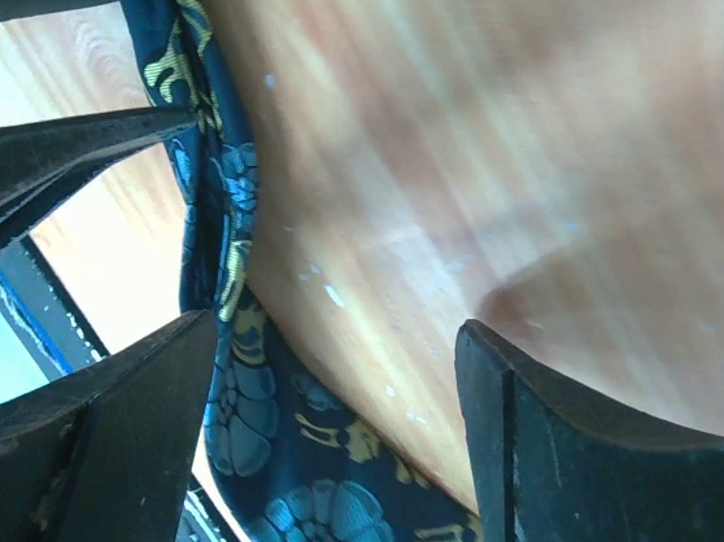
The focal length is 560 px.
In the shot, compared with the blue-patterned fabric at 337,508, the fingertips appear higher.
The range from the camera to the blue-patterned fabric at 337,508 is 0.189 m.
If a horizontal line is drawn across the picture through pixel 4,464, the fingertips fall above it.
